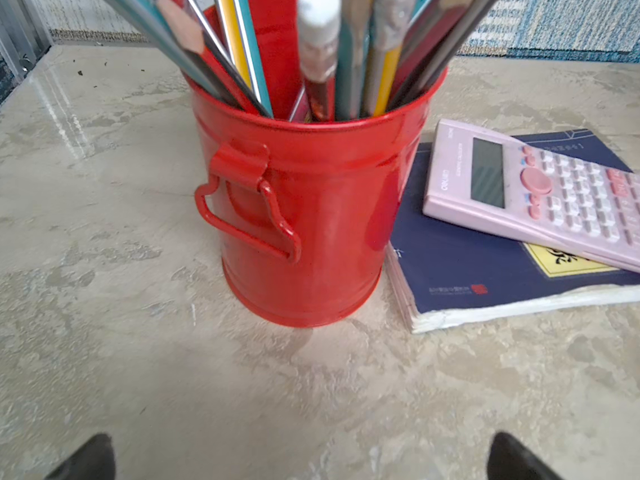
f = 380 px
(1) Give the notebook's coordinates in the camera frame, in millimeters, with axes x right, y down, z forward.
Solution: (95, 18, 196)
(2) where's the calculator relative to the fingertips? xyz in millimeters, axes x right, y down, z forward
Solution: (155, -68, 120)
